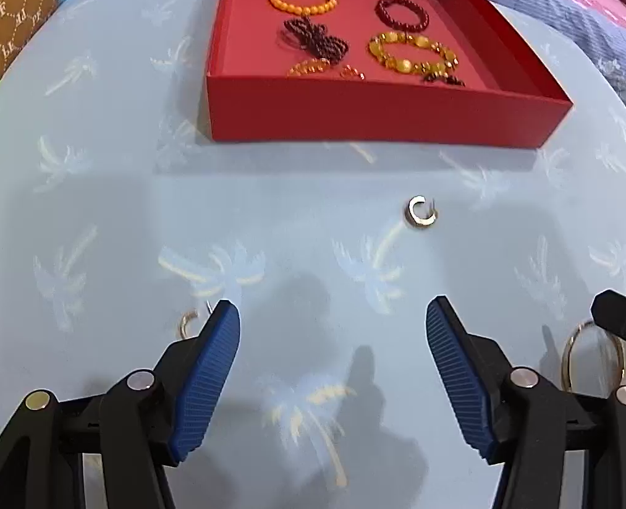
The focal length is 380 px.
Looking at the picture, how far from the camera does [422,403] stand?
0.534ft

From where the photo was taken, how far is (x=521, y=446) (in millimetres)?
58

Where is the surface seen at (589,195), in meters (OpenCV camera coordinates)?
(0.216, -0.039, 0.238)

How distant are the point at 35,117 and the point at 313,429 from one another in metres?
0.262

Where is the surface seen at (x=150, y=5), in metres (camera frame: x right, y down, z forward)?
(-0.158, -0.228, 0.278)

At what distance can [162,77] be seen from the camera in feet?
0.763

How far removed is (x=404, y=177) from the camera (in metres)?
0.219

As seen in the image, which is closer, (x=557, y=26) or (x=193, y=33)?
(x=193, y=33)

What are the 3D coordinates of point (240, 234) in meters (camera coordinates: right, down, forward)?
(-0.037, -0.010, 0.189)

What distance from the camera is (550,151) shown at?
253 millimetres

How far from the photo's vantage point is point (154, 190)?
0.193m

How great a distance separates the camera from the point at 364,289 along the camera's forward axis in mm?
185

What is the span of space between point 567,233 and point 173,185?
0.253m

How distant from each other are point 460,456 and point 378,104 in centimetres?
18.8

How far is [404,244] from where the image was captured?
7.83 inches

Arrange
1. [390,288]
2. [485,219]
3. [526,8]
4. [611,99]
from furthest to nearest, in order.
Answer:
1. [526,8]
2. [611,99]
3. [485,219]
4. [390,288]

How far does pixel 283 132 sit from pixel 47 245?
149 millimetres

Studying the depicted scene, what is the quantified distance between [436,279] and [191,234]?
0.128m

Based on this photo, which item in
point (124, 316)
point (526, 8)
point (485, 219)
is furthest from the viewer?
point (526, 8)

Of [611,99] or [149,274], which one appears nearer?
[149,274]

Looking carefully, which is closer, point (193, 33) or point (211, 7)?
point (193, 33)

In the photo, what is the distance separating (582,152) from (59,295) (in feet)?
1.277

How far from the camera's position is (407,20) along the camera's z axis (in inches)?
12.32
